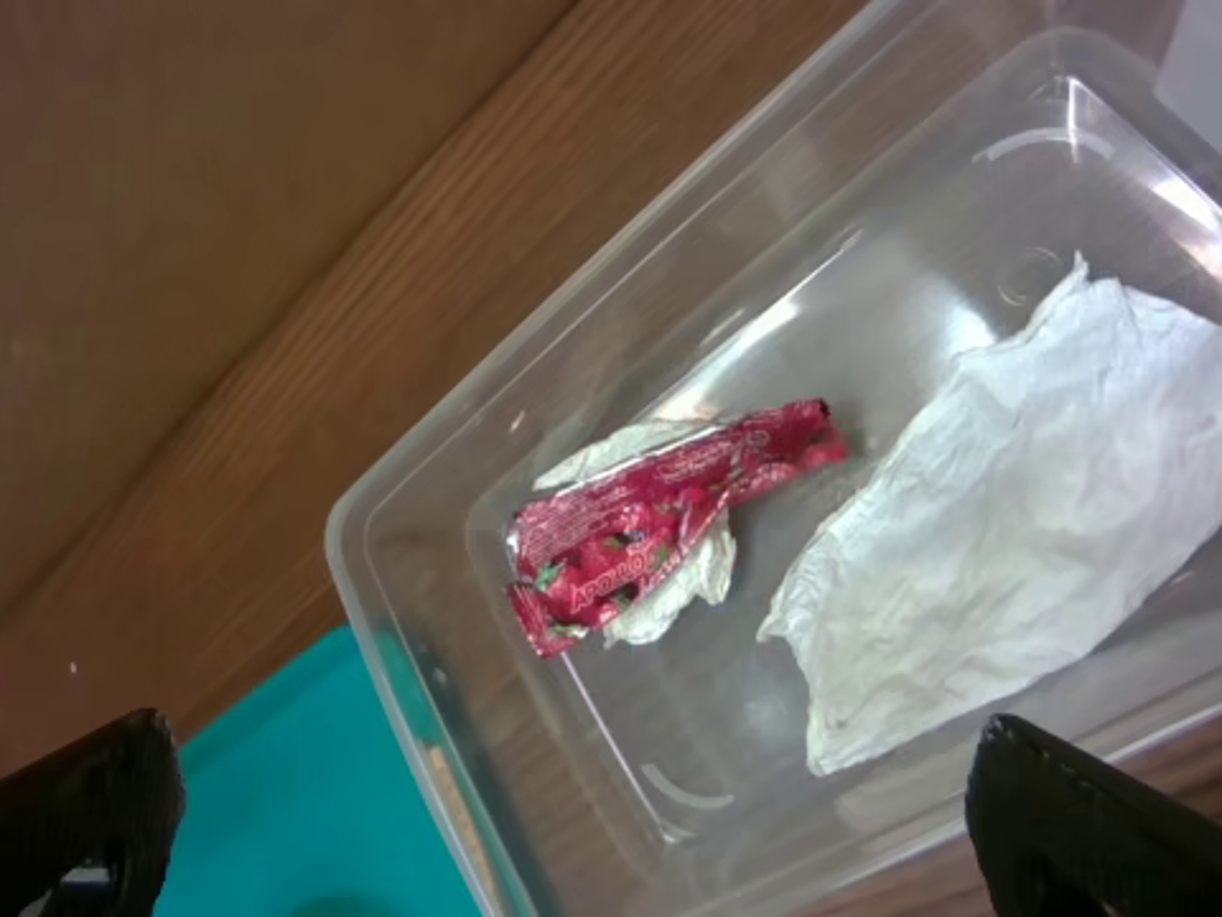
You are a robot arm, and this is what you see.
length (the white napkin located at column 1095, row 436) - 0.179 m
measured depth of the white napkin located at column 1095, row 436 - 0.262 m
distance from camera to the red wrapper - 0.315 m
the white napkin located at column 1095, row 436 breadth - 0.089 m
